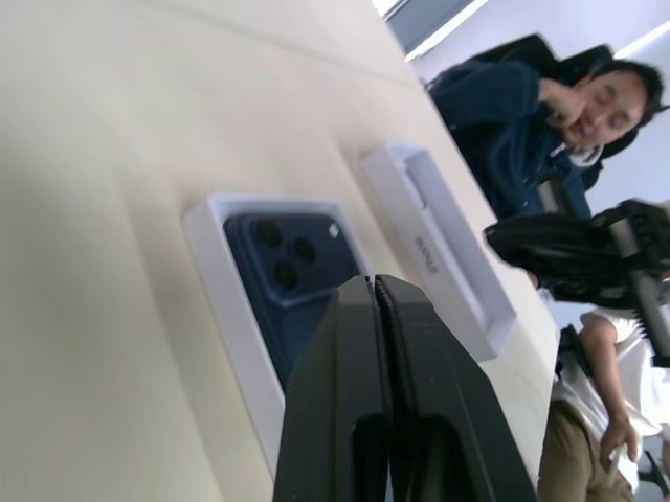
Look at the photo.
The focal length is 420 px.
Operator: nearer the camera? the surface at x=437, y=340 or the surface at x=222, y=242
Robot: the surface at x=437, y=340
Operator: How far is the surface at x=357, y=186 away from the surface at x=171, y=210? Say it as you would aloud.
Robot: one hundred sixty-two millimetres
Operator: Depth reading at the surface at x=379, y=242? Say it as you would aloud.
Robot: two hundred ninety-three millimetres
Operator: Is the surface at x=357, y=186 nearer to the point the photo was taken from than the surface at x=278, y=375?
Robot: no
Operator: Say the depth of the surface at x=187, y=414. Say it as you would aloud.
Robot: one hundred thirty-eight millimetres
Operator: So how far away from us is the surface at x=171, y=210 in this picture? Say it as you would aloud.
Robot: one hundred sixty-eight millimetres
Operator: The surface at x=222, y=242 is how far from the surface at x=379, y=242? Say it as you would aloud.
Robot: one hundred forty-nine millimetres
